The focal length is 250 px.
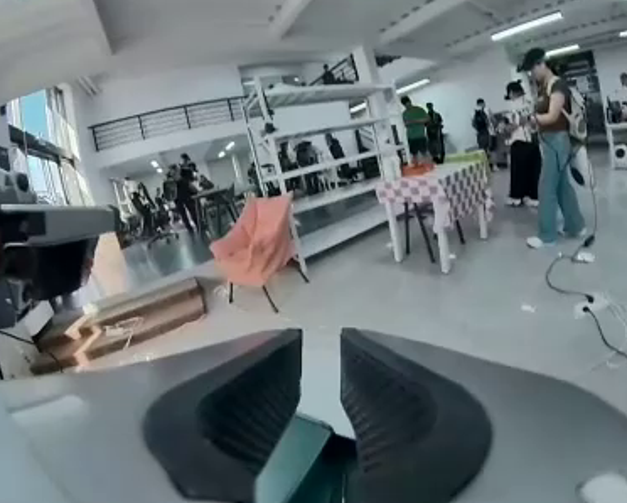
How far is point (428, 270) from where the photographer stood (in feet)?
6.641

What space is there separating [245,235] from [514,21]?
17.791 feet

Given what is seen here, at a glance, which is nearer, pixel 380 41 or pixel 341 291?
pixel 341 291

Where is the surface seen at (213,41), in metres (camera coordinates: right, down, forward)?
(-1.164, -2.294, 2.119)

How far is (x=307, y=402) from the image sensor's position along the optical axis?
1.255 metres

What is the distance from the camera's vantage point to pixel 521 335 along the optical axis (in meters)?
1.124

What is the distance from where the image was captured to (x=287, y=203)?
7.262 ft

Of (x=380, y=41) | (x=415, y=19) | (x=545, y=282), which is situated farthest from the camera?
(x=380, y=41)

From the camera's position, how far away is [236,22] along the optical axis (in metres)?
2.100

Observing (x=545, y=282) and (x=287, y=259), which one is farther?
(x=287, y=259)

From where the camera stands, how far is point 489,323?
4.259 ft

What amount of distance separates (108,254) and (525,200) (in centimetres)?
752.8

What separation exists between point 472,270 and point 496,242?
0.558 metres

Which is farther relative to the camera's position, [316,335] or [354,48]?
[354,48]

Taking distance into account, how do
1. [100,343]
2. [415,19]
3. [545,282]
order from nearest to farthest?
1. [545,282]
2. [100,343]
3. [415,19]

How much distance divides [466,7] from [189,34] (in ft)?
12.346

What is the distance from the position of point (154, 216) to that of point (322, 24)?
4.493 metres

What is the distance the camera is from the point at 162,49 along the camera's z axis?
191.3cm

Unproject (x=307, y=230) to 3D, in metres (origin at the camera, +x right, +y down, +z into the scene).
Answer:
(-0.083, -0.288, 3.499)

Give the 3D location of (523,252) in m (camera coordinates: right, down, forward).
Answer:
(1.743, 0.073, 1.758)

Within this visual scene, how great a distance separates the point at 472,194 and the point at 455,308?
1000mm

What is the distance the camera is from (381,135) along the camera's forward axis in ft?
10.958

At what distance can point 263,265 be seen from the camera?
2.066 m
